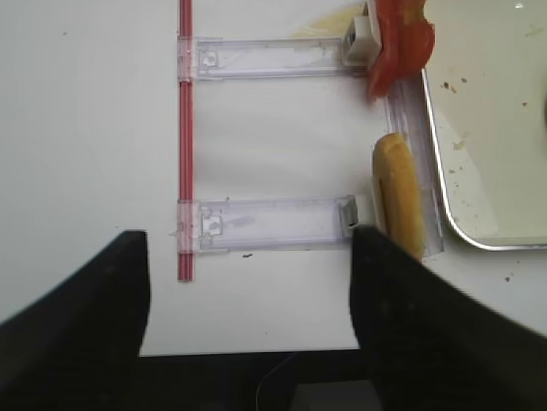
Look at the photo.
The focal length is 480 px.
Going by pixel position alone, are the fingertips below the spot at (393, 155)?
yes
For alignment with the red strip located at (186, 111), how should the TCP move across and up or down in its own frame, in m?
0.047 meters to the left and 0.039 meters down
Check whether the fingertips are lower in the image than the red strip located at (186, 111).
yes
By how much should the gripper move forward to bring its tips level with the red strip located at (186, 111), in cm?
26.4 centimeters
